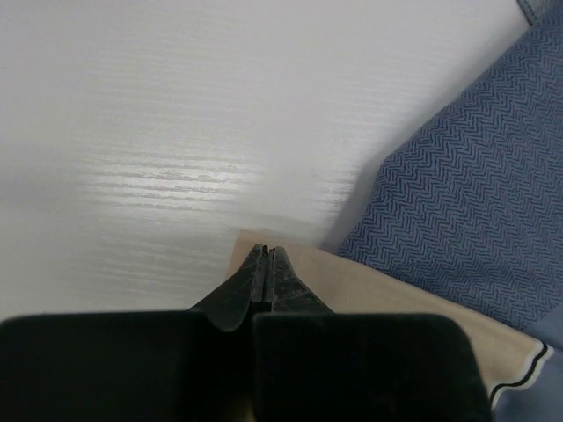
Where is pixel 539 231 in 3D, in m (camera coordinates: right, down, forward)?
(0.121, 0.007, 0.162)

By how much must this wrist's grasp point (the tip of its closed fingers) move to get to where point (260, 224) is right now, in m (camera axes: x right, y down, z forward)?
(-0.006, -0.012, 0.026)

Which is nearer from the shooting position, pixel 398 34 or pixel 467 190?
pixel 467 190

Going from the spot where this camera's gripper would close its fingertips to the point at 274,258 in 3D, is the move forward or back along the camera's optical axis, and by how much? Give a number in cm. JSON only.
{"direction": "back", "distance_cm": 2.3}

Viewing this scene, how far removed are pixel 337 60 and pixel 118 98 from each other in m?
0.110

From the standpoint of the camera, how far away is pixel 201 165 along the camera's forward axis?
0.171 meters

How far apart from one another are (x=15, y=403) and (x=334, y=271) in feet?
0.438

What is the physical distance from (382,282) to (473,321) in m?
0.045

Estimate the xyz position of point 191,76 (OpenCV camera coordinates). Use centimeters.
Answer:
(-4.5, -6.8, 16.7)

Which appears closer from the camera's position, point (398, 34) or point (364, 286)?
point (364, 286)

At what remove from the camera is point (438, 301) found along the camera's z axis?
15.2cm

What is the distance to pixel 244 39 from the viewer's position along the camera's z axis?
17.1cm

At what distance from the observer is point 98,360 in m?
0.032

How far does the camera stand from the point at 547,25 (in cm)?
16.0

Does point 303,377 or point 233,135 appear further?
point 233,135

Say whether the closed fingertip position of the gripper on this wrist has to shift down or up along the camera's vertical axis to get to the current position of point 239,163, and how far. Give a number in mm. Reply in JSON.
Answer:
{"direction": "up", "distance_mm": 42}

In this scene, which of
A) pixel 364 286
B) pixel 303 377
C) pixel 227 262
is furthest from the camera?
pixel 227 262

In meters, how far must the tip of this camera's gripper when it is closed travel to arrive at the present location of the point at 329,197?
0.048

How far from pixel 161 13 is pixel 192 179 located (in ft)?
0.266

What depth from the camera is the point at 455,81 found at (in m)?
0.179

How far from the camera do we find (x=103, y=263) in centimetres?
17.0

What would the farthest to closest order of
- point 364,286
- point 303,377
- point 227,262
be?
1. point 227,262
2. point 364,286
3. point 303,377

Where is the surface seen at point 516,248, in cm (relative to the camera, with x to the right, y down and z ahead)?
(10.9, 1.5, 16.0)

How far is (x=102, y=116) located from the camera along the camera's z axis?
165 millimetres

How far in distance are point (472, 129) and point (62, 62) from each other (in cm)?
19.7

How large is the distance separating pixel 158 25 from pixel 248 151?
0.243ft

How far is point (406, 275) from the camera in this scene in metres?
0.160
